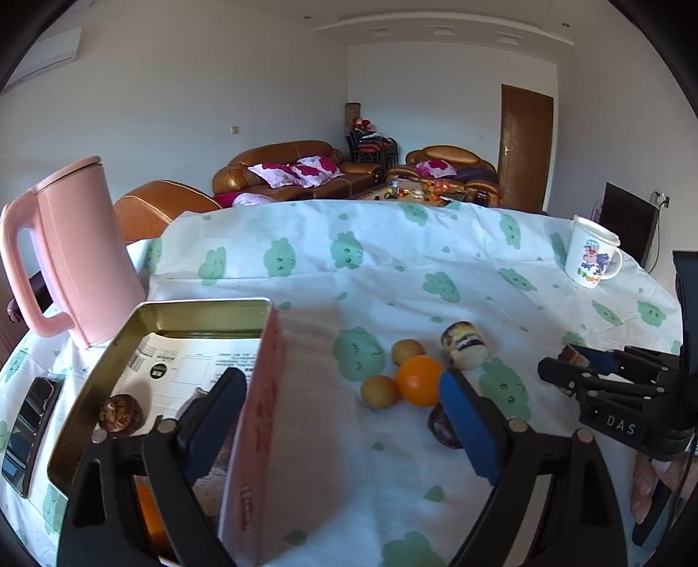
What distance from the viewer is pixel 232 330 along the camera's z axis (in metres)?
0.23

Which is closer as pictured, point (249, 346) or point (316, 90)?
point (249, 346)

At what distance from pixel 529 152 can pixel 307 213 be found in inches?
175.74

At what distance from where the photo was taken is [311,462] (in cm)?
14.5

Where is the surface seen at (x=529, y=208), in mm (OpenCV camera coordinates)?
(3059, -1458, 3365)

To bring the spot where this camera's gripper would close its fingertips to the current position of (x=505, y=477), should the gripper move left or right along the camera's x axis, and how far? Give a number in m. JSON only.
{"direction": "right", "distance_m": 0.043}

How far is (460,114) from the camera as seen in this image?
10.183 feet

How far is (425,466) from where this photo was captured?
0.14 meters

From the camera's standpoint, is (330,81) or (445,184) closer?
(445,184)

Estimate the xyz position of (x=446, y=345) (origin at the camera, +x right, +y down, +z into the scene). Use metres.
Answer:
(0.086, 0.039, 0.206)

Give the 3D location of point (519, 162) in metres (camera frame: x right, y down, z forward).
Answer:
(2.786, -2.138, 3.088)

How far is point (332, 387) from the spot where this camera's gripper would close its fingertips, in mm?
72

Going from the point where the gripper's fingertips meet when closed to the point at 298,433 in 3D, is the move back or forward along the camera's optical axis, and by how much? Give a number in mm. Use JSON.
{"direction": "forward", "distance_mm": 32}

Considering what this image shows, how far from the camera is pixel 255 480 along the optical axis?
0.12m

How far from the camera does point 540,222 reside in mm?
387

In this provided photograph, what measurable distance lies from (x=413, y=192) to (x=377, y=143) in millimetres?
2112

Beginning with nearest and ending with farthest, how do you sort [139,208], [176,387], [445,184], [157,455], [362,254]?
[157,455] < [176,387] < [362,254] < [139,208] < [445,184]

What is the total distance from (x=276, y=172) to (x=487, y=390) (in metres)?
2.47

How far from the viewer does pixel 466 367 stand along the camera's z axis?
7.81 inches

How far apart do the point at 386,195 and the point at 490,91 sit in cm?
320.6

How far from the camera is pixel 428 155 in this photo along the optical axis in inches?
133.04

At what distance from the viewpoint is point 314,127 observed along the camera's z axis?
3.27m

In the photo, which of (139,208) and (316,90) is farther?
(316,90)

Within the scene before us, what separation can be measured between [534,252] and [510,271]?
0.10 meters

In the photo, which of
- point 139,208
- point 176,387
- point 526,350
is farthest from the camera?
point 139,208

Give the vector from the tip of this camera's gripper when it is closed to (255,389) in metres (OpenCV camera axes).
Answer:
(-0.049, 0.018, 0.011)

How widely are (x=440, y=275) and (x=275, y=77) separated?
11.467 feet
